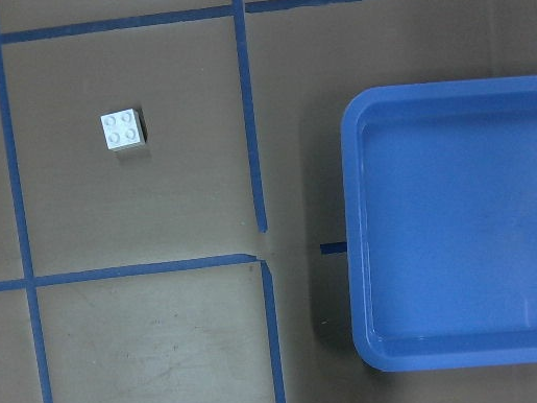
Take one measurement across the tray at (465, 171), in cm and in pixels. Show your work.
Physical size ≈ 25.9 cm
Edge pixels: (462, 82), (478, 364)
Size in pixels = √((478 - 462)² + (364 - 82)²) = 282 px
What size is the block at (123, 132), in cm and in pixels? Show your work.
Physical size ≈ 3.4 cm
Edge pixels: (118, 112), (127, 148)
Size in pixels = √((127 - 118)² + (148 - 112)²) = 37 px
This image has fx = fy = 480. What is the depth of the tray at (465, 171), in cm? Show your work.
Depth = focal length · physical size / size in pixels = 480 · 25.9 / 282 = 44.1 cm
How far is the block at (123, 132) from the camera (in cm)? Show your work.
Depth = focal length · physical size / size in pixels = 480 · 3.4 / 37 = 44.1 cm
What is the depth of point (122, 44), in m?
0.461
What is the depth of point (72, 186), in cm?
47.3
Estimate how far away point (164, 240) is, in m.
0.476
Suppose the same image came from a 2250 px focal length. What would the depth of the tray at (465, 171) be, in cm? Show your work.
Depth = focal length · physical size / size in pixels = 2250 · 25.9 / 282 = 206.6 cm
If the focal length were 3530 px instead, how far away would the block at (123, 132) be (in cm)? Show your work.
Depth = focal length · physical size / size in pixels = 3530 · 3.4 / 37 = 324.4 cm
